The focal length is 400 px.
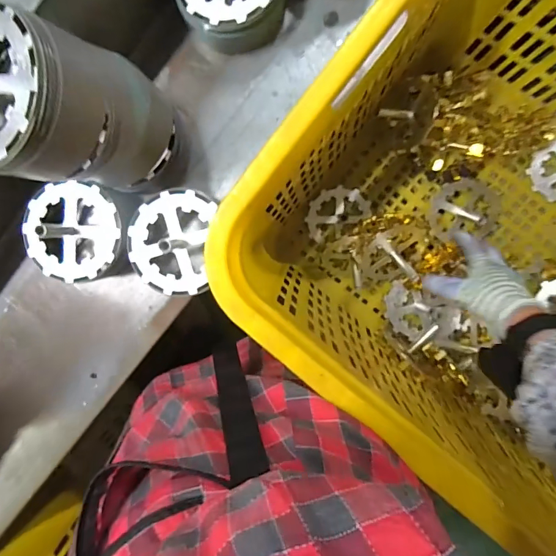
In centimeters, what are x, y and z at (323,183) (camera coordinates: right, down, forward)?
(7.9, -17.8, 75.1)

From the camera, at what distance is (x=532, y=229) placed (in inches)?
30.84

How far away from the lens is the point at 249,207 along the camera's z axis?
1.337ft

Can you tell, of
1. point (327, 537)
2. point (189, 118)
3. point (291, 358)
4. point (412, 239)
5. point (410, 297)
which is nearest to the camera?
point (327, 537)

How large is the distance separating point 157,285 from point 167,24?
1.149ft

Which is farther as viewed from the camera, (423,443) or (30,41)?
(423,443)

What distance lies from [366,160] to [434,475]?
0.55 m

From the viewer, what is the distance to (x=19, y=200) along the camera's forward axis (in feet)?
1.69

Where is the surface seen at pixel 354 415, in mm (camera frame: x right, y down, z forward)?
(71, 132, 416)

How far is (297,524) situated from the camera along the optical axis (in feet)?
0.69

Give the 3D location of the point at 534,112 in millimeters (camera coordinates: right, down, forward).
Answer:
(428, -284, 721)

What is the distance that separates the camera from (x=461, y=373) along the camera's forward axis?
0.71 meters

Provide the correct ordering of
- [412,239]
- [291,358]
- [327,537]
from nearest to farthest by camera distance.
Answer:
[327,537], [291,358], [412,239]

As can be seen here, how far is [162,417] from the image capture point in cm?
40.5

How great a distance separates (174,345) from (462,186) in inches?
22.54

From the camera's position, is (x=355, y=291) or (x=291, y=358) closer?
(x=291, y=358)

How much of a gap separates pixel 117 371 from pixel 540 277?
715mm

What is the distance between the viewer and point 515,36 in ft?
2.09

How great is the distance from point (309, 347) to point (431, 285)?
230mm

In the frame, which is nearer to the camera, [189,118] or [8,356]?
[189,118]

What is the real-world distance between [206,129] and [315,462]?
16.10 inches

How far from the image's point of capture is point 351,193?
76.5cm

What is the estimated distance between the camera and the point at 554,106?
701mm
